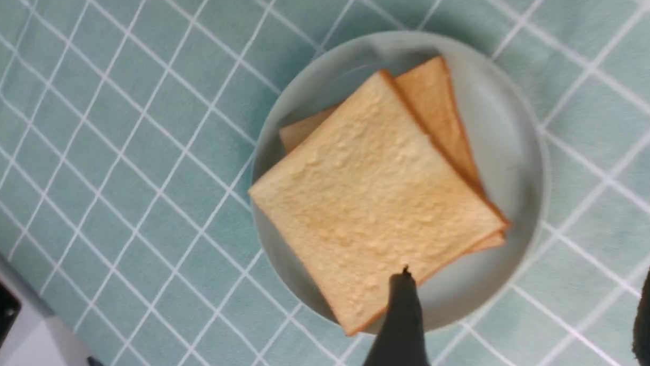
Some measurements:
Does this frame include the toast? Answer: yes
